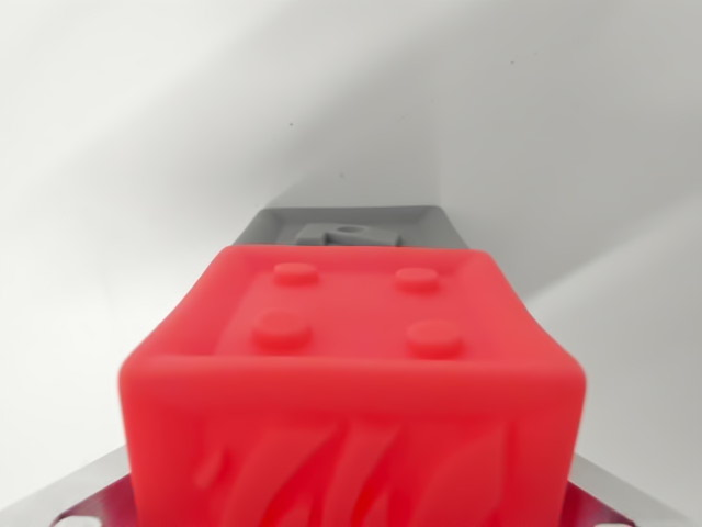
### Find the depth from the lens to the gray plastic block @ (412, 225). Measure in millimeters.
From where the picture was taken, the gray plastic block @ (412, 225) is about 159 millimetres away.

